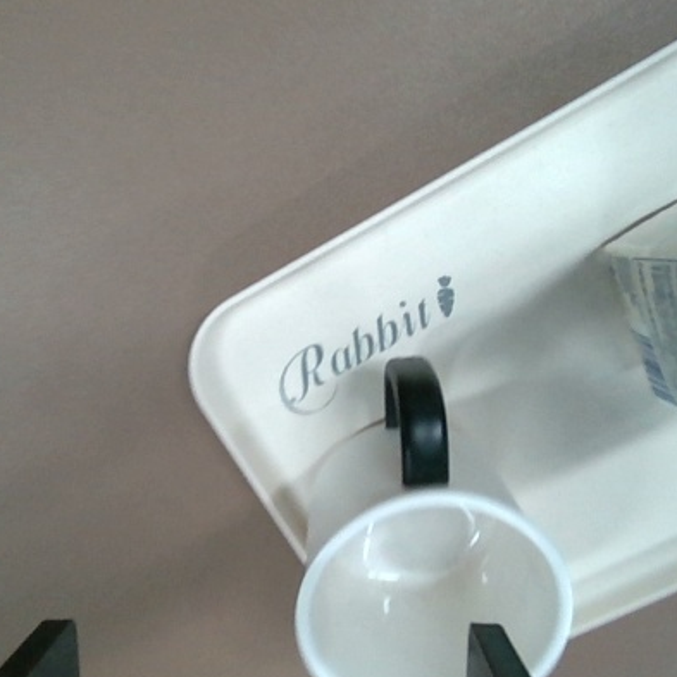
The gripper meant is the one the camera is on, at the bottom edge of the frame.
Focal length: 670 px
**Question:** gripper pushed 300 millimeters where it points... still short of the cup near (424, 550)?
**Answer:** No.

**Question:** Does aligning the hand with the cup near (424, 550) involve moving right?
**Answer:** Yes.

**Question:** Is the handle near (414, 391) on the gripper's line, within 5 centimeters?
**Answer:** No.

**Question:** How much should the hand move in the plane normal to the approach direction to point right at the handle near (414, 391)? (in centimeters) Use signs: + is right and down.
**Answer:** 4.3, -6.2

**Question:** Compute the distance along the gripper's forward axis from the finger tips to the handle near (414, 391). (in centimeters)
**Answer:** 6.1

